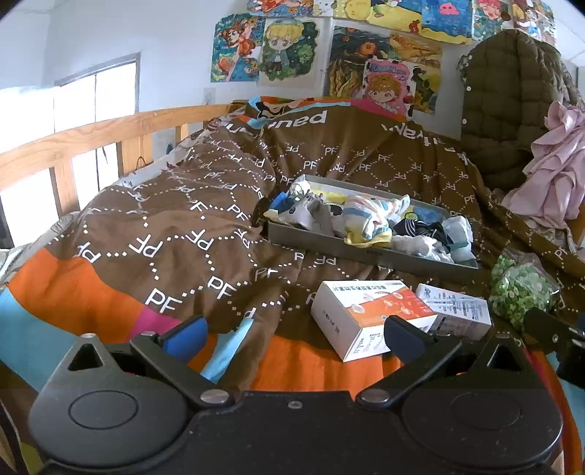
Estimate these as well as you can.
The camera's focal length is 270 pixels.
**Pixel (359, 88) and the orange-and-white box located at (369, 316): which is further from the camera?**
Pixel (359, 88).

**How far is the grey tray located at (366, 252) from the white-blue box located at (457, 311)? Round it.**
6 inches.

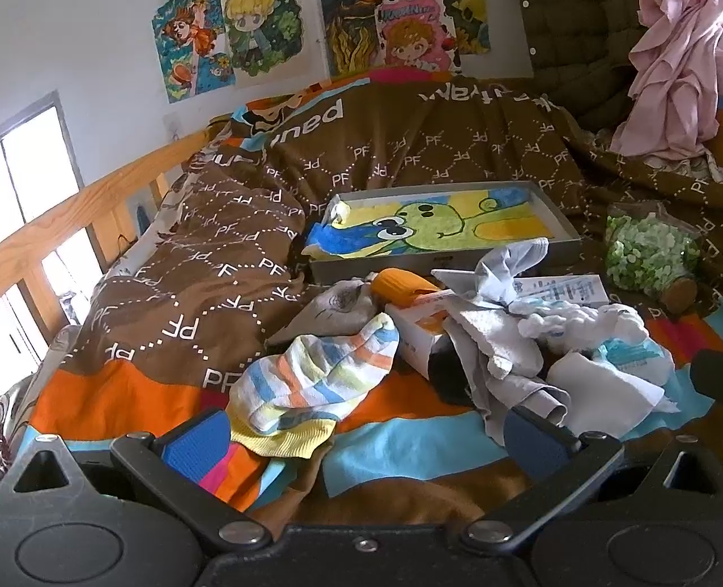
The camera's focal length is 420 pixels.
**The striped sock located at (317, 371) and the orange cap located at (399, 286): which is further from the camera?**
The orange cap.

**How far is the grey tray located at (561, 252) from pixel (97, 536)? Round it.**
21 inches.

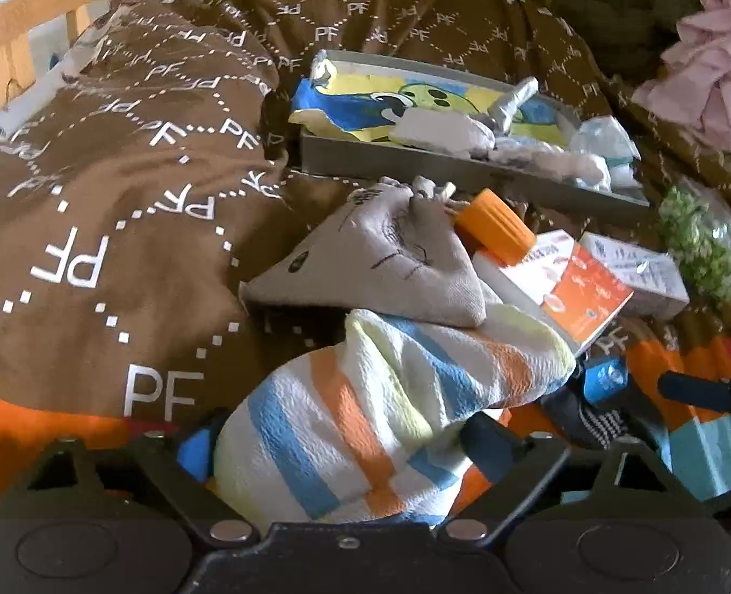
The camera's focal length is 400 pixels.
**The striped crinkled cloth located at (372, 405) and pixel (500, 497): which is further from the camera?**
The striped crinkled cloth located at (372, 405).

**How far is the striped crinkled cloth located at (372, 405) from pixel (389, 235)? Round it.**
4 inches.

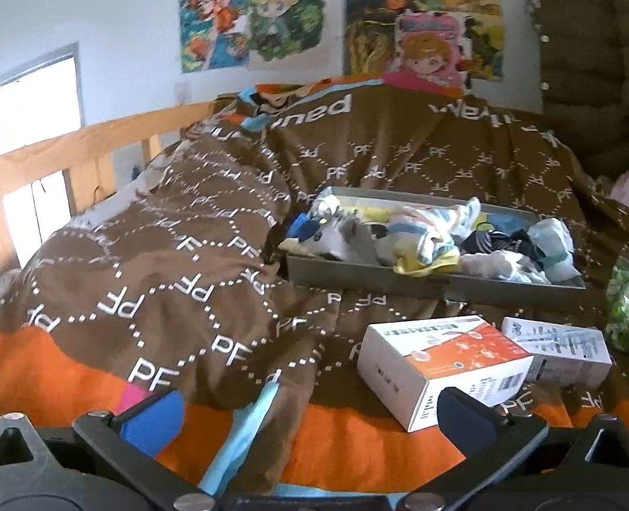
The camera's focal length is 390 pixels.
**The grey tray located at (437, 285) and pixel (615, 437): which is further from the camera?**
The grey tray located at (437, 285).

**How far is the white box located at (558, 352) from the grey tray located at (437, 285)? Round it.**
6 inches.

